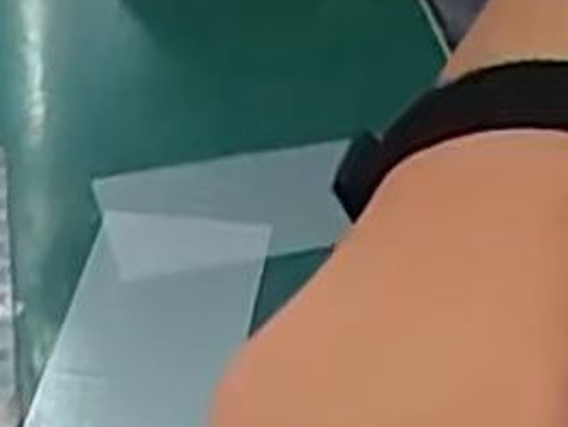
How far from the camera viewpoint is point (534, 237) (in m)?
0.255

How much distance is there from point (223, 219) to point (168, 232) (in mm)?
19

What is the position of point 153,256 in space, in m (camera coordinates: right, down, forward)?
(-0.041, 0.014, 0.453)

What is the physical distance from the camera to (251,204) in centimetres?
47.1

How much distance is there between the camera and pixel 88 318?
17.66 inches

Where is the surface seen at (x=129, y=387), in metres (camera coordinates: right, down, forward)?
(-0.049, 0.055, 0.455)

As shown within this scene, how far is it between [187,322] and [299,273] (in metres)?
0.038

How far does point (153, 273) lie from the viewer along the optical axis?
45.0 centimetres

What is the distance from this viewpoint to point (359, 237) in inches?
10.79

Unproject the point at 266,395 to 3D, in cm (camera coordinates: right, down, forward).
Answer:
(-0.3, 2.8, 22.5)

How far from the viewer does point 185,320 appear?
17.75 inches

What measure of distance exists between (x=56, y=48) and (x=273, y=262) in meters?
0.538

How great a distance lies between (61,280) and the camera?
1.188 metres

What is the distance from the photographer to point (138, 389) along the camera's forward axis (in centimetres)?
45.6

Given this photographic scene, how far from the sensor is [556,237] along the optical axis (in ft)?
0.831
